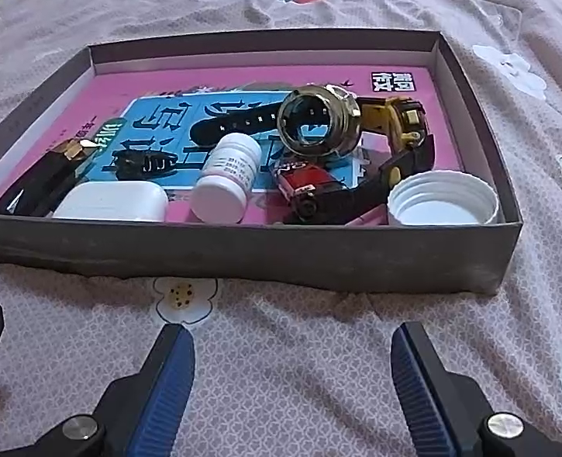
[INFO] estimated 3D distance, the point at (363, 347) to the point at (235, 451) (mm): 65
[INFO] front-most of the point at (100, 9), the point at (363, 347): point at (363, 347)
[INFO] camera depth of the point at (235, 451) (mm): 154
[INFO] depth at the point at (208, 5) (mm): 508
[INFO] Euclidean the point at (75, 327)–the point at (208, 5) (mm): 433
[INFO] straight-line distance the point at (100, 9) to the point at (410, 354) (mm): 597
